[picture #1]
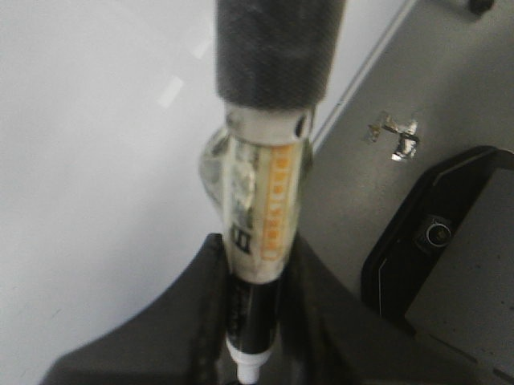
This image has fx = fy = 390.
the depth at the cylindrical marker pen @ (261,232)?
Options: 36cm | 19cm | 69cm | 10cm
10cm
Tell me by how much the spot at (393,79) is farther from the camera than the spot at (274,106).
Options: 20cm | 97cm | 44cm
97cm
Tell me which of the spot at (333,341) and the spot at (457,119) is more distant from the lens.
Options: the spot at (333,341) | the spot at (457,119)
the spot at (457,119)
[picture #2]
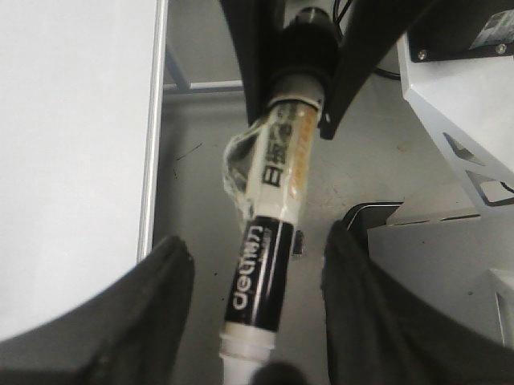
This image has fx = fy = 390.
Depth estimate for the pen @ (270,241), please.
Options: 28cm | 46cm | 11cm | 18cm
11cm
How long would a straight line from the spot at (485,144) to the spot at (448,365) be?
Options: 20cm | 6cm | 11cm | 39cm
39cm
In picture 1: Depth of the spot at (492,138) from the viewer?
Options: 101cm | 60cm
101cm
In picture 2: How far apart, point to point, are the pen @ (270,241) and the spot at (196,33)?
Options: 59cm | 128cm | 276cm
128cm
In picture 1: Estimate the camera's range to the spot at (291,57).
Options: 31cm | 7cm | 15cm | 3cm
7cm
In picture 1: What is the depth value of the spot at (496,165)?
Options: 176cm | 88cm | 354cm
88cm
